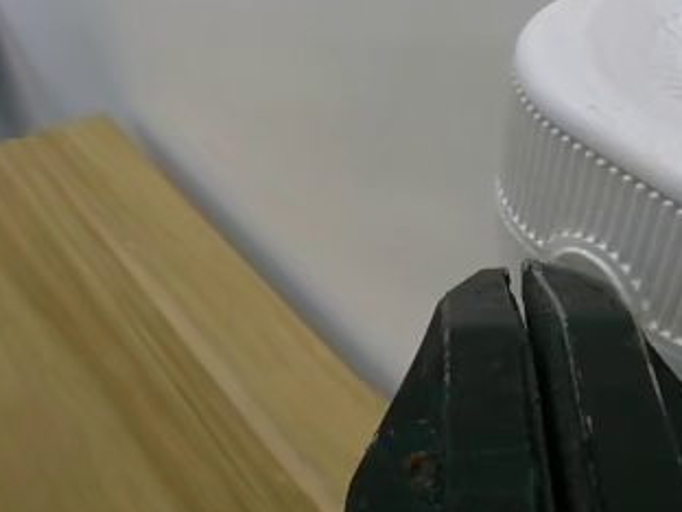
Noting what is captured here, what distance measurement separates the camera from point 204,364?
1.326 feet

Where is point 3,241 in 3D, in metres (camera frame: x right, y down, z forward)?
(-0.178, -0.008, 0.478)

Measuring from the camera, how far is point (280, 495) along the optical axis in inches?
13.82

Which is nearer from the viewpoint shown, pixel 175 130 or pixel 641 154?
pixel 641 154

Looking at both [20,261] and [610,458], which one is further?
[20,261]

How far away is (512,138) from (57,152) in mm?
484

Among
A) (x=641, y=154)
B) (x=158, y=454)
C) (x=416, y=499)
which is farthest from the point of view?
(x=158, y=454)

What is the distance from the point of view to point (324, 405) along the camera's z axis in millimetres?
385

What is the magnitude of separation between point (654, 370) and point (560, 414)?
0.011 meters

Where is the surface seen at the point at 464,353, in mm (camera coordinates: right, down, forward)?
(11, 8, 72)

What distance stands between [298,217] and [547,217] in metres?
0.310

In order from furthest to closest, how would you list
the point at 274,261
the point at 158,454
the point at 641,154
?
the point at 274,261 > the point at 158,454 > the point at 641,154

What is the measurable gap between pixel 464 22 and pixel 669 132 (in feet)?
0.552

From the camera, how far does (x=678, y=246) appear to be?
8.6cm

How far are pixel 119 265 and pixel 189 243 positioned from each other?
3.7 centimetres

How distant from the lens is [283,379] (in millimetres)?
396

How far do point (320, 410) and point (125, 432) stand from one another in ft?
0.268

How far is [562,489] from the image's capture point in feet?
0.207

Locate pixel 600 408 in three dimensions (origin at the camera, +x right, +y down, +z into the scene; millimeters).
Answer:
(21, 12, 66)

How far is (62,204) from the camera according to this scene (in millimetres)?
502

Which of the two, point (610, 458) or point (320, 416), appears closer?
point (610, 458)

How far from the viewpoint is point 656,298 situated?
3.54 inches

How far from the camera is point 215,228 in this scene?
0.502m
